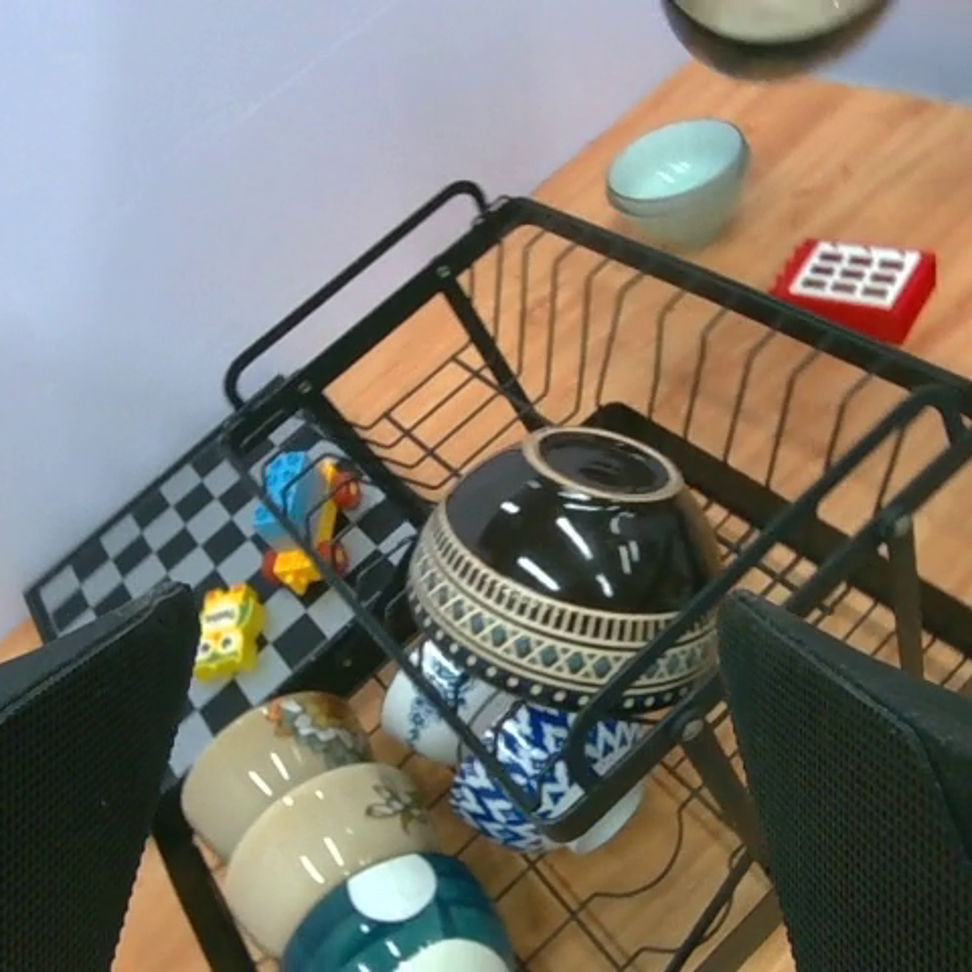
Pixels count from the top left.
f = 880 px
Query: depth check: moving the teal bowl @ [408, 920] to the large patterned bowl @ [563, 557], does it go closer to the camera or farther from it?
Result: Closer
Query: The teal bowl @ [408, 920] is the target. Which way does the large patterned bowl @ [563, 557] have to move in the image to reach it, right or left?
Result: Left
Query: Image-space vertical direction of the large patterned bowl @ [563, 557] relative to the teal bowl @ [408, 920]: up or down?
Result: Up
